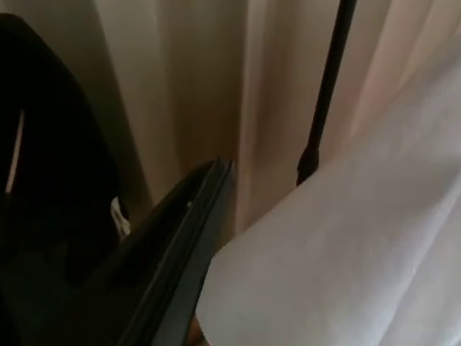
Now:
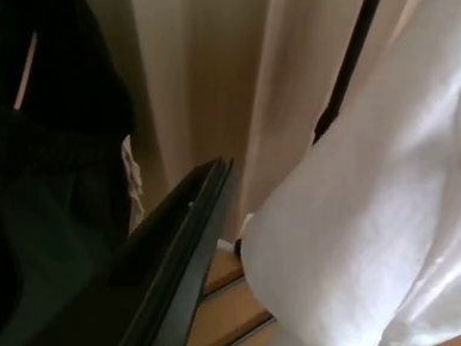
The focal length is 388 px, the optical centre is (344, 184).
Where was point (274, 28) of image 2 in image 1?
[253, 73]
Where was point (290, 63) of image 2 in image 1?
[272, 103]
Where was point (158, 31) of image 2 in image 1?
[142, 87]
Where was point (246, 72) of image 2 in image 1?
[230, 115]
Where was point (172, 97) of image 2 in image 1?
[160, 145]
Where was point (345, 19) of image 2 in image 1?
[321, 58]
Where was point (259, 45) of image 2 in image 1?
[240, 90]
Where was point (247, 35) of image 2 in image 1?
[228, 81]
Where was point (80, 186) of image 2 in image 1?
[73, 251]
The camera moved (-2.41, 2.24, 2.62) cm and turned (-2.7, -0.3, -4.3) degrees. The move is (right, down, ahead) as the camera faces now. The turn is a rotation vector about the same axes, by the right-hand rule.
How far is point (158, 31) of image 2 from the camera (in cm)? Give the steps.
Same point in image 1: (142, 87)
Lens distortion: small
Corrected for the turn = (142, 87) rotated by (2.7, 0.3, 4.3) degrees = (150, 53)
Shift in y = 53 - 31 = 22 px
Pixels from centre = 53 - 184 = -131 px
Depth = (focal length * move down - pixels from centre * move ahead) / shift = (388 * 2.24 - (-131) * 2.62) / 22 = (869.12 - (-343.22)) / 22 = 1212.34 / 22 = 55.1 cm
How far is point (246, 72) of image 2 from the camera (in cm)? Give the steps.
Same point in image 1: (230, 115)
Lens distortion: small
Corrected for the turn = (230, 115) rotated by (2.7, 0.3, 4.3) degrees = (237, 88)
Shift in y = 88 - 72 = 16 px
Pixels from centre = 88 - 184 = -96 px
Depth = (focal length * move down - pixels from centre * move ahead) / shift = (388 * 2.24 - (-96) * 2.62) / 16 = (869.12 - (-251.52)) / 16 = 1120.64 / 16 = 70.0 cm
